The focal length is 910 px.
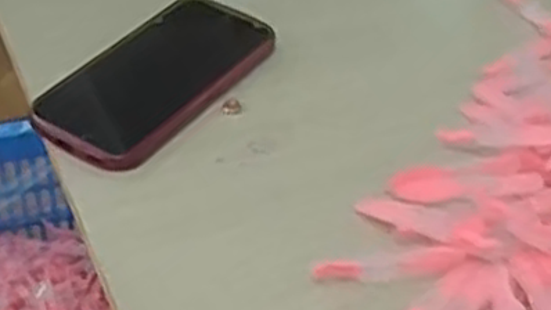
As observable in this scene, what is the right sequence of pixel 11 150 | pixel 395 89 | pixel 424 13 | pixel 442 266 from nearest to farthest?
pixel 442 266 < pixel 395 89 < pixel 424 13 < pixel 11 150

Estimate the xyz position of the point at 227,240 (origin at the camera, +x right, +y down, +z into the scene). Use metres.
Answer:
(-0.025, 0.044, 0.474)

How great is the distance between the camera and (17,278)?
103.9 centimetres

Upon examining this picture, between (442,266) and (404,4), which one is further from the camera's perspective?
(404,4)

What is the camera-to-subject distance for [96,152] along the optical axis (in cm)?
51.2

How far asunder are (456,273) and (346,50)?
20.4 centimetres

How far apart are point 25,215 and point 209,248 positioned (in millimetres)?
692

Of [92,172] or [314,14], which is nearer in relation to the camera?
[92,172]

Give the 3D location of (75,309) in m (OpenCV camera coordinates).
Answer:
(-0.227, 0.174, 1.034)

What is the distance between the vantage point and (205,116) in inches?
21.60

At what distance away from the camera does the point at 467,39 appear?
62.1cm

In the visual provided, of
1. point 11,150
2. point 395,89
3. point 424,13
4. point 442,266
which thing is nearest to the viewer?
point 442,266

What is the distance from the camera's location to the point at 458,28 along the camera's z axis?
633mm

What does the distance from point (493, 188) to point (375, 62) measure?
5.53 inches

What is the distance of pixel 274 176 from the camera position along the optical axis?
0.510 m

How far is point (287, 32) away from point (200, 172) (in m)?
0.145

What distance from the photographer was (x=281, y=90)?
22.39 inches

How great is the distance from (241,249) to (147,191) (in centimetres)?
6.8

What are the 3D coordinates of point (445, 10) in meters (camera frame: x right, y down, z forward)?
(0.121, -0.103, 0.650)

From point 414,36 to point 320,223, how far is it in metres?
0.198

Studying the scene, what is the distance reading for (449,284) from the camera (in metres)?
0.455

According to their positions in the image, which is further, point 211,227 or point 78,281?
point 78,281

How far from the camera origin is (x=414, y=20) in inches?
25.28
